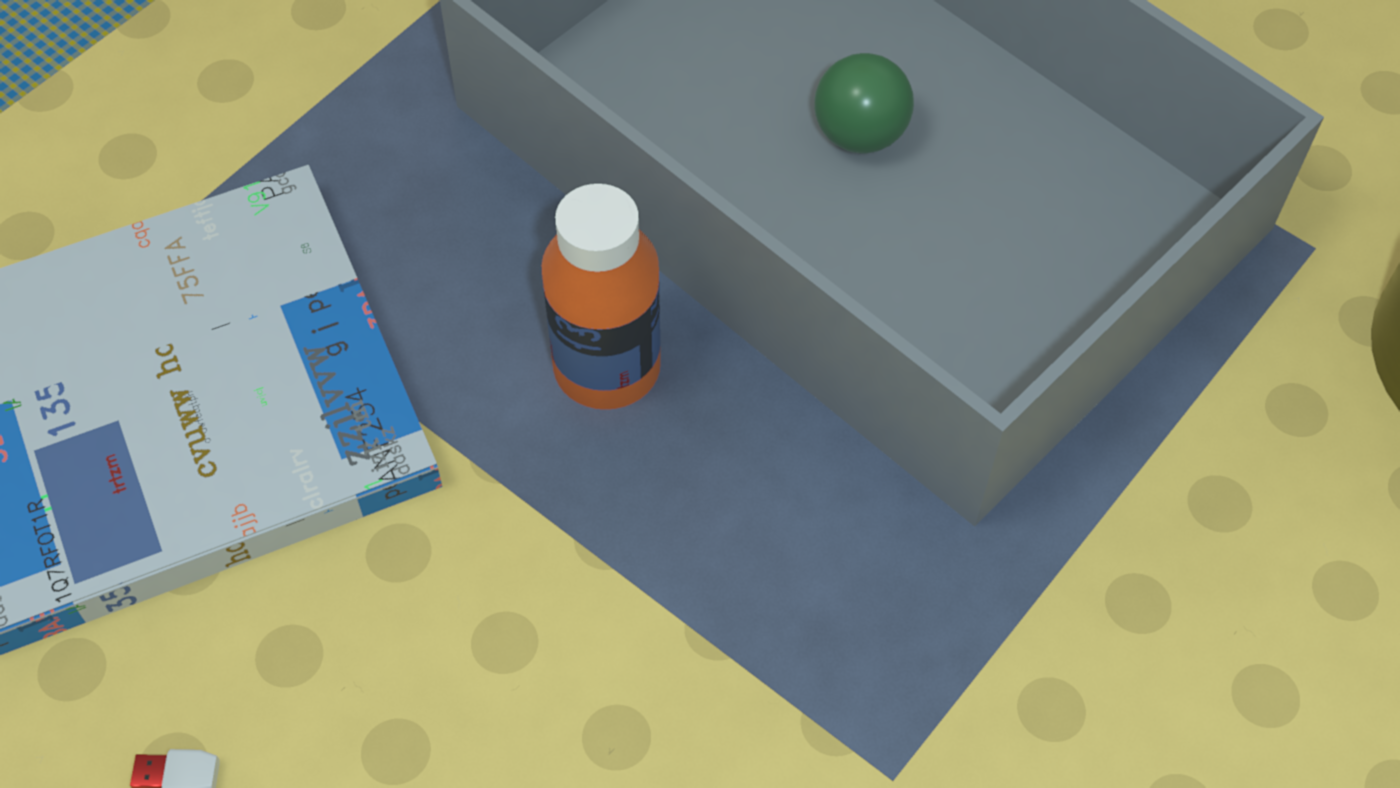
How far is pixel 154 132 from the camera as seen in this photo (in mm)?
828

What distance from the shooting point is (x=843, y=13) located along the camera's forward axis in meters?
0.862

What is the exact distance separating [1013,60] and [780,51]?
0.106m

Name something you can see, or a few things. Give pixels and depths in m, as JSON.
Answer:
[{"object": "bottle", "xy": [602, 299], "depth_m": 0.692}]

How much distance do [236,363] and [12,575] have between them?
117 mm

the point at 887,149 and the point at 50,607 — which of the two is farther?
the point at 887,149

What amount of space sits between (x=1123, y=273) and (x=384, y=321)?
31.0cm

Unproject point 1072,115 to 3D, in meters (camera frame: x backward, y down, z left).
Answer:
(-0.832, -0.124, -0.165)

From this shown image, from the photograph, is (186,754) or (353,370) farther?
(353,370)

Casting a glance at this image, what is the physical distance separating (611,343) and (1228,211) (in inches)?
9.51

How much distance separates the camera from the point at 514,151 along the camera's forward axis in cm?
82.2

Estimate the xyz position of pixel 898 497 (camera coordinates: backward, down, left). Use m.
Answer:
(-0.737, 0.041, -0.078)

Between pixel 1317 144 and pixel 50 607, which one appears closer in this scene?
pixel 50 607

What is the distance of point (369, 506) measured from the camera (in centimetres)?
72.6

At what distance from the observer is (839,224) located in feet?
2.626

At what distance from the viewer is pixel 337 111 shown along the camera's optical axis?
32.83 inches

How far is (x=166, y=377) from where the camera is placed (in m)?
0.742

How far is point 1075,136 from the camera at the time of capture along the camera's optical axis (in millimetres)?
826
